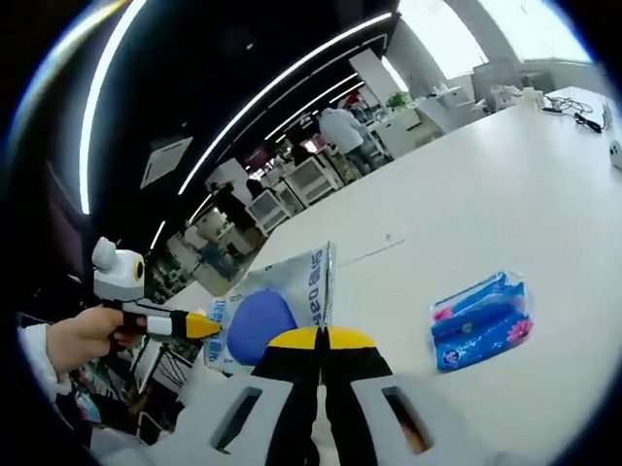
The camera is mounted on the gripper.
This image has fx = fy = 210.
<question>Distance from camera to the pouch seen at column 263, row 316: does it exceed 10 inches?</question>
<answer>No.</answer>
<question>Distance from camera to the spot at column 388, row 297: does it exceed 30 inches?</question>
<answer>No.</answer>
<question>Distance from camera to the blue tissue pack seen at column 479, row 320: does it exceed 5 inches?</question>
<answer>Yes.</answer>
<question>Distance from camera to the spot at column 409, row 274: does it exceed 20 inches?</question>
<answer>No.</answer>
